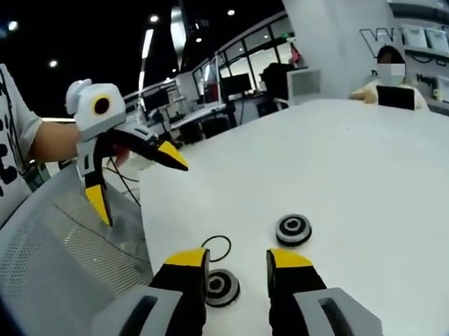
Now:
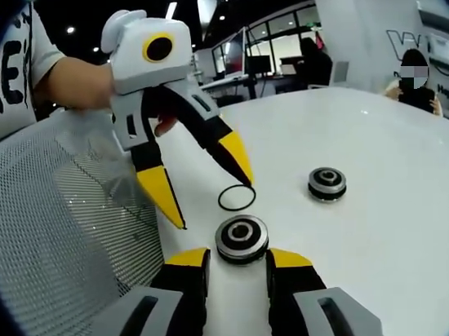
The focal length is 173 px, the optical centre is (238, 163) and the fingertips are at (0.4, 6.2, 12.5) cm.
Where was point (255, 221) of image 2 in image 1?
[227, 275]
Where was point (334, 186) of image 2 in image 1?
[299, 234]
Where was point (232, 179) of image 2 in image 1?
[210, 229]
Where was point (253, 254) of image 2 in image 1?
[227, 300]
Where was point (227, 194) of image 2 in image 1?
[207, 245]
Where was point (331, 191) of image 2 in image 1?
[296, 239]
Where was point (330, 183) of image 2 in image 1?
[295, 232]
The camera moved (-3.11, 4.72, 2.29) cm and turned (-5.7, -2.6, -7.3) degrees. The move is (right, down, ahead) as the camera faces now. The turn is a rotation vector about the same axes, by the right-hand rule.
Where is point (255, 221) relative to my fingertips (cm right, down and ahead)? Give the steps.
Match in image 1: (227, 275)
Lens distortion: too large to triangulate
Estimated depth ≈ 13.4 cm
Right of the camera ≈ 1.3 cm
Down from the camera ≈ 4.7 cm
From the fingertips = (right, down, depth) − fingertips = (1.3, 4.7, 13.4) − (0.4, 6.2, 12.5) = (0.9, -1.5, 0.9) cm
Between the fingers? maybe
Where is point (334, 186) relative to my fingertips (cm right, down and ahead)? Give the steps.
Match in image 1: (299, 234)
Lens distortion: too large to triangulate
Estimated depth ≈ 15.2 cm
Right of the camera ≈ 9.5 cm
Down from the camera ≈ 2.3 cm
From the fingertips = (right, down, depth) − fingertips = (9.5, 2.3, 15.2) − (0.4, 6.2, 12.5) = (9.1, -3.9, 2.7) cm
Between the fingers? no
